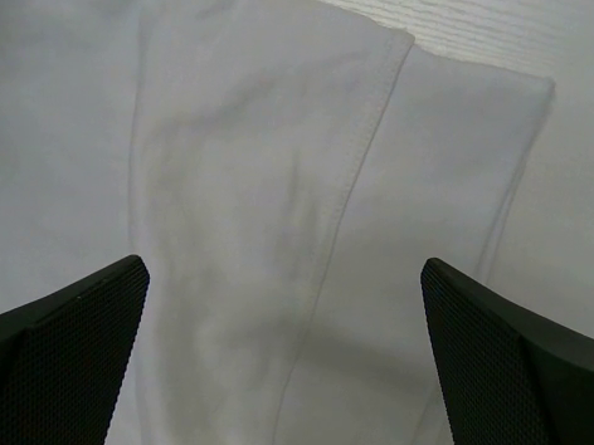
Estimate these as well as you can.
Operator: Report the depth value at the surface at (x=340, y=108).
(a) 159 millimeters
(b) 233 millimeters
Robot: b
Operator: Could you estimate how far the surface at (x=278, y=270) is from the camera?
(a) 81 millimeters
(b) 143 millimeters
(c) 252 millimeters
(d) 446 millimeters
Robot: c
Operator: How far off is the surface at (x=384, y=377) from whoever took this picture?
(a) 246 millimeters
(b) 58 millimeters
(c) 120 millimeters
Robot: a
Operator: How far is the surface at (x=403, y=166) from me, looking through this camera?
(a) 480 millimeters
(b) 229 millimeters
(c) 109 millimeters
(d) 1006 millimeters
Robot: b
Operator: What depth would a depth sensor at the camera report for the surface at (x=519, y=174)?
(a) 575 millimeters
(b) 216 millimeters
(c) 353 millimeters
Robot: b
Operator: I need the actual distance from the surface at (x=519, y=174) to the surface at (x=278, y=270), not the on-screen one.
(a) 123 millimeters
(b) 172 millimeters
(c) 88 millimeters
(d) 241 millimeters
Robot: a
